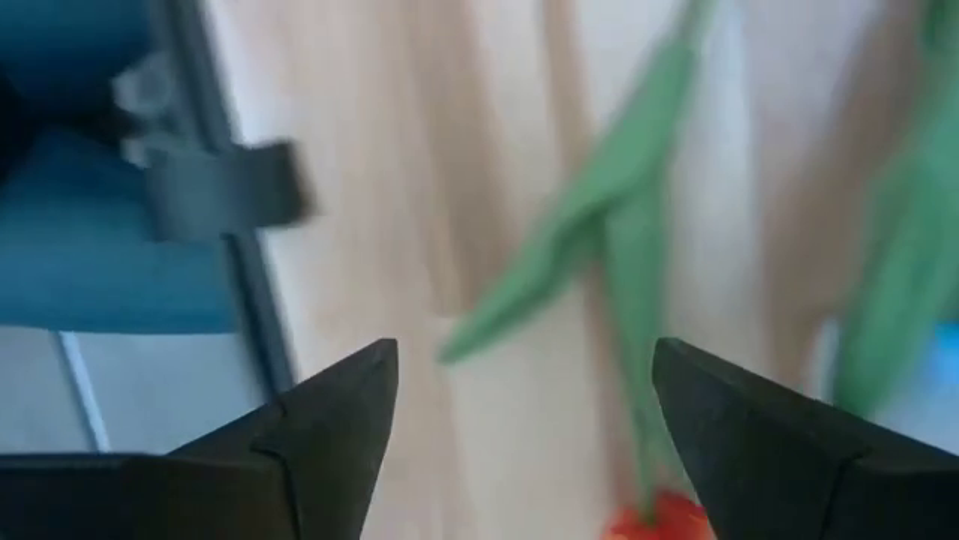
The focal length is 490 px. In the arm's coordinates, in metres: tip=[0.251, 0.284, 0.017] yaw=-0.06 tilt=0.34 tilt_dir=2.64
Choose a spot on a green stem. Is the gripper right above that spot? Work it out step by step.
Green stem: at (615, 257)
Where the gripper would land: (548, 319)
Error right in the picture ≈ 0.017 m
Error up in the picture ≈ 0.019 m
Picture right, in the arm's axes = (cos(yaw), sin(yaw)) = (cos(-0.06), sin(-0.06)) = (0.998, -0.060)
Picture up, in the arm's axes = (-sin(yaw), cos(yaw)) = (0.060, 0.998)
Move = error right · picture right + error up · picture up = 0.017 · (0.998, -0.060) + 0.019 · (0.060, 0.998) = (0.018, 0.018) m
New position = tip + move = (0.251, 0.284) + (0.018, 0.018) = (0.269, 0.302) m
Length of the move = √(0.018² + 0.018²) = 0.025 m
Lined up (within 0.02 m)? 0.025 ≥ 0.02, so no
